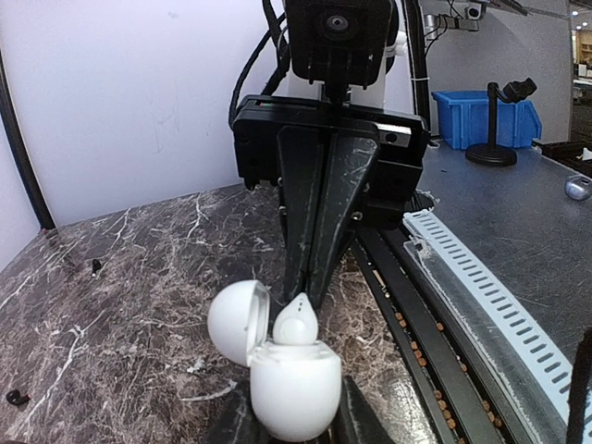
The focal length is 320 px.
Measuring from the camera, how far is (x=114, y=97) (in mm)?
606

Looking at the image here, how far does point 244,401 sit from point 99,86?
2.476ft

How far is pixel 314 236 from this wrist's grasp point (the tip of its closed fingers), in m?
0.058

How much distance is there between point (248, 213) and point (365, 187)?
382mm

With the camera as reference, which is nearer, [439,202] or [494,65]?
[439,202]

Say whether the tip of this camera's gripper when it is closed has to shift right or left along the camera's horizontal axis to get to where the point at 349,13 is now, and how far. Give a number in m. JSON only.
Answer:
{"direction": "right", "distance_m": 0.018}

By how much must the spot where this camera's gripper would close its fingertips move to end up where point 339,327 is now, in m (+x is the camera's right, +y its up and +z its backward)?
(0.043, -0.037, -0.174)

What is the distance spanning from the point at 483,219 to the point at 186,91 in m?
0.610

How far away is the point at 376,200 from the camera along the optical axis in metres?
0.175

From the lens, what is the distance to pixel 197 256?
1.366 feet

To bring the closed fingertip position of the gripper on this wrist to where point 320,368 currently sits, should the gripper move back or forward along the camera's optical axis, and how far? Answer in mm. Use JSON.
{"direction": "back", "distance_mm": 24}

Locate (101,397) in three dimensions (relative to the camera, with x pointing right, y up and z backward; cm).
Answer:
(-16.9, -15.6, -22.2)

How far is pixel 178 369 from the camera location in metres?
0.249

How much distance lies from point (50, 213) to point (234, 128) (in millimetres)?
853

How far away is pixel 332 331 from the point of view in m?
0.264

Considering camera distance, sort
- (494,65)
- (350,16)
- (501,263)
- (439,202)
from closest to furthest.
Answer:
(350,16)
(501,263)
(439,202)
(494,65)

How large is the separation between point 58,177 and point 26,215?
139 mm

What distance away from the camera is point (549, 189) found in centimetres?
39.7

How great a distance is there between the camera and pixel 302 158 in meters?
0.134

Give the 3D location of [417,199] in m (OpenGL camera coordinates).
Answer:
(0.193, 0.036, -0.448)

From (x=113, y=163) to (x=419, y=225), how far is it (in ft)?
2.212

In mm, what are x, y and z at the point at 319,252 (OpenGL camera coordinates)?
(12, -11, -119)

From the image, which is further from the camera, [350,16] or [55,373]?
[55,373]

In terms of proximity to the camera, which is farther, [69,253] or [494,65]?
[494,65]

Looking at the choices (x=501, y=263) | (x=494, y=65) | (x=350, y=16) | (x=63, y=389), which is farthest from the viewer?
(x=494, y=65)

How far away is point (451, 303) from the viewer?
0.253m

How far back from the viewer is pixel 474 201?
1.346ft
